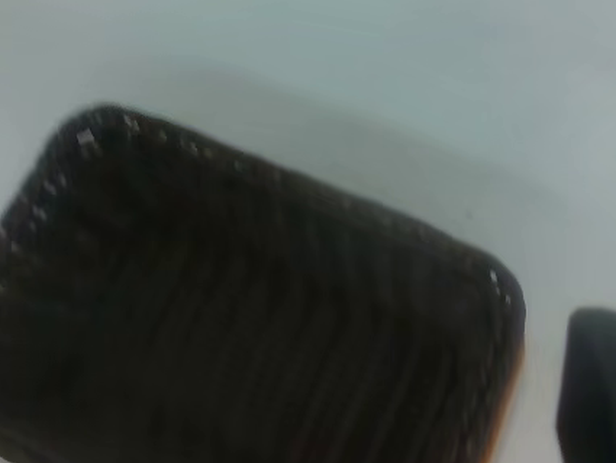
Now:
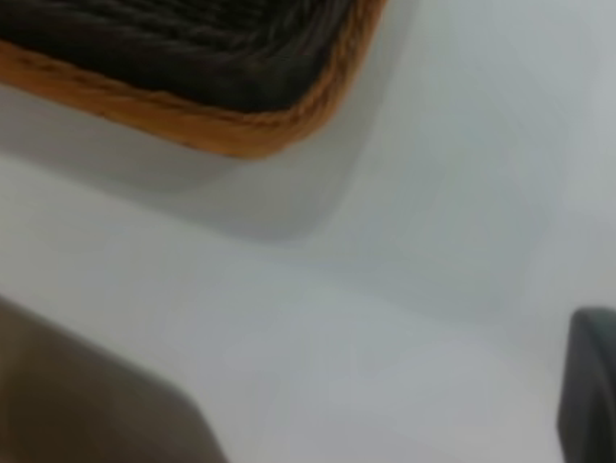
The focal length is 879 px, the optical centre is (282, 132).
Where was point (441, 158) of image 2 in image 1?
out of view
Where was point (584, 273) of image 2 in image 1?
out of view
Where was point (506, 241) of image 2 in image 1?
out of view
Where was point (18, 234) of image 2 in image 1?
out of view
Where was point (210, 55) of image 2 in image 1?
out of view
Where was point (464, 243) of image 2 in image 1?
out of view
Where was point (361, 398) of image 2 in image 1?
out of view
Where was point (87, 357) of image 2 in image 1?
out of view
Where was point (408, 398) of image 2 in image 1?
out of view
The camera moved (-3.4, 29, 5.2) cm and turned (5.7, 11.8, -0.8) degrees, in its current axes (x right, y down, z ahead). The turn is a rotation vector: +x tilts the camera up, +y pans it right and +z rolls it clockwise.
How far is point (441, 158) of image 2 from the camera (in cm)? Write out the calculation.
Same point in image 1: out of view, so can't triangulate
Depth by eye ≈ 43.7 cm
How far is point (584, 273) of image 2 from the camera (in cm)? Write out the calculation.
Same point in image 1: out of view, so can't triangulate
Depth by eye ≈ 41.0 cm
